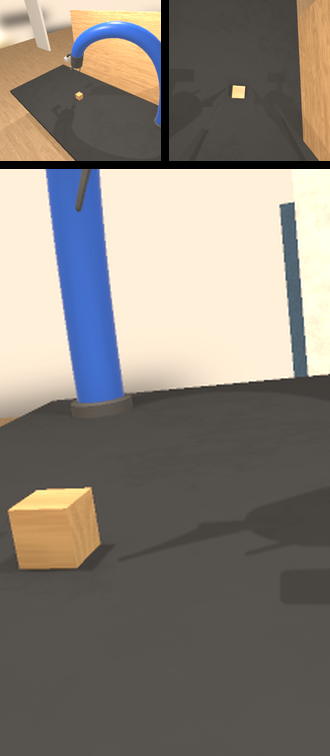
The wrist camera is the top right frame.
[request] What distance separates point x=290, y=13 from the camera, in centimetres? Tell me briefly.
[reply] 42.7 centimeters or so.
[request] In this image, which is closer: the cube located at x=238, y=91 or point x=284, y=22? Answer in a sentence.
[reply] The closer one is the cube located at x=238, y=91.
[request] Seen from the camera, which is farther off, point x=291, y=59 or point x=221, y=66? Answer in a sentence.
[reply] My answer is point x=291, y=59.
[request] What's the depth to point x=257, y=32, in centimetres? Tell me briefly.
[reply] Around 37.7 centimeters.
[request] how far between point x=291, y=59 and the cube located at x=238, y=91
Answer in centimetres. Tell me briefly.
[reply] 29.2 centimeters
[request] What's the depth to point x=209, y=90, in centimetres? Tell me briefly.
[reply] Close to 31.5 centimeters.
